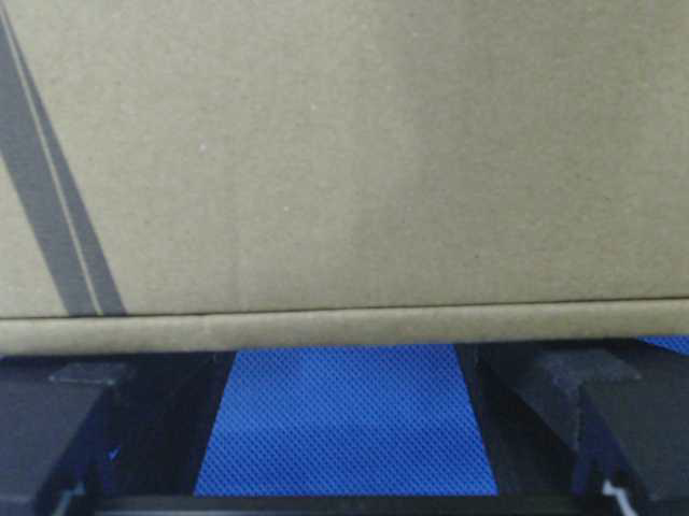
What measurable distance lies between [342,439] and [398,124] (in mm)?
131

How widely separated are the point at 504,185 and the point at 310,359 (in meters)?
0.114

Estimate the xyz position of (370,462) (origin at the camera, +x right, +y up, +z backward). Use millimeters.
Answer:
(9, -53, -189)

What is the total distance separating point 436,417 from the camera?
0.621 feet

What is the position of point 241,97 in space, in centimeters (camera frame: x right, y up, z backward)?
(-0.9, 1.5, -6.2)

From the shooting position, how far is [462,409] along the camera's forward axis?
18.8 centimetres

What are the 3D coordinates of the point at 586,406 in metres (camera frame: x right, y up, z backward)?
(0.029, -0.017, -0.083)

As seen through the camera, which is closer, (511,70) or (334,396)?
(511,70)

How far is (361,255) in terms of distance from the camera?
82 mm

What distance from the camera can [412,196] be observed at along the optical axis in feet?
0.253

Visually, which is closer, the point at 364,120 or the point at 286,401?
the point at 364,120

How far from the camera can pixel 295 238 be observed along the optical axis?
3.18 inches

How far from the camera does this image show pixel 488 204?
3.13 inches

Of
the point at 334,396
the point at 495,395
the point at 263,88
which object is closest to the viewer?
the point at 263,88

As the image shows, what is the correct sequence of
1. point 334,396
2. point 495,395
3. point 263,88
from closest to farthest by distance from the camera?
point 263,88 < point 495,395 < point 334,396

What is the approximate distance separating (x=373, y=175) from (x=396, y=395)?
0.130 meters

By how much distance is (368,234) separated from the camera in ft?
0.261

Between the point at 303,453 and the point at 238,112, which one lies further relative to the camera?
the point at 303,453

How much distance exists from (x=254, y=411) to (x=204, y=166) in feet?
0.410

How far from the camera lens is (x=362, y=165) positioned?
0.215 ft

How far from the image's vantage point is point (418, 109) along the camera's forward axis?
0.074 metres
